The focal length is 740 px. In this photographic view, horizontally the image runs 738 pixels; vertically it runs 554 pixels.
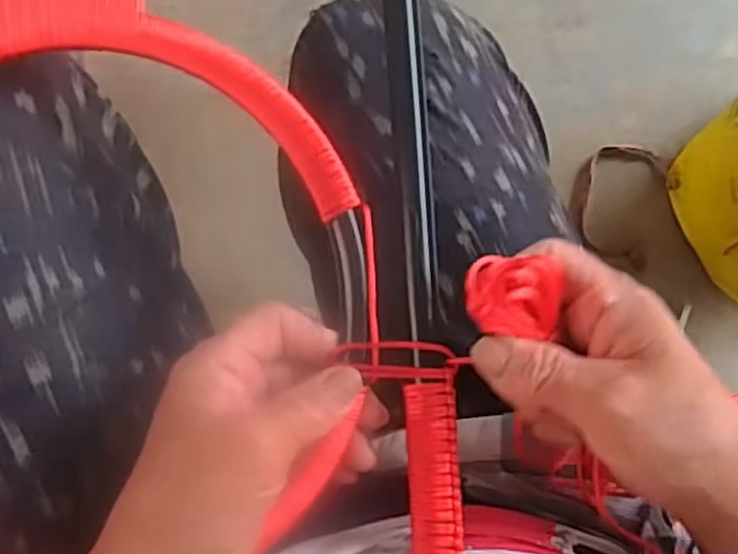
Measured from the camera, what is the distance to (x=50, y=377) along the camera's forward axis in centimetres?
35.1

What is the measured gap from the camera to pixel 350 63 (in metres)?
0.432

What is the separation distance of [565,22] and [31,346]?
27.18 inches

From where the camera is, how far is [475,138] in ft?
1.325

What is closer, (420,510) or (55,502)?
(420,510)

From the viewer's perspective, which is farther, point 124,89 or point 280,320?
point 124,89

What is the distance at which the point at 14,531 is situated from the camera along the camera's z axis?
1.128 ft

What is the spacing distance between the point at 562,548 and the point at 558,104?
606 mm

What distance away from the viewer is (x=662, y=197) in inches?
31.52

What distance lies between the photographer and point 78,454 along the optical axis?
0.354 metres

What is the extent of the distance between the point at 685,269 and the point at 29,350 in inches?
26.45

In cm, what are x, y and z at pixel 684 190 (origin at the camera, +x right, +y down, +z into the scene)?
(35.0, -9.4, 79.3)

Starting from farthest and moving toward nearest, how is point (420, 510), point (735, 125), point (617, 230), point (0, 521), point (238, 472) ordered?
point (617, 230), point (735, 125), point (0, 521), point (420, 510), point (238, 472)

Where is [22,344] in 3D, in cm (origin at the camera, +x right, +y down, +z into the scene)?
(-15.7, 3.2, 34.9)

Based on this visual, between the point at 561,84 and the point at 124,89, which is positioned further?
the point at 561,84

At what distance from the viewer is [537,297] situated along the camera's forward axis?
29.6 centimetres

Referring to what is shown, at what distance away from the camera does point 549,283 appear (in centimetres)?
29.7

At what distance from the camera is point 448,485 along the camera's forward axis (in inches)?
12.16

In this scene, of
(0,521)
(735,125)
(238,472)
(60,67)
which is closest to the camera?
(238,472)

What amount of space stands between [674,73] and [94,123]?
0.678 meters

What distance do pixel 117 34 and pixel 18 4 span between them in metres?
0.046

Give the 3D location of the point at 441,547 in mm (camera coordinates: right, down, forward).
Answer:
(32, 116, 306)

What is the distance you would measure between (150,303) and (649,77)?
0.669m
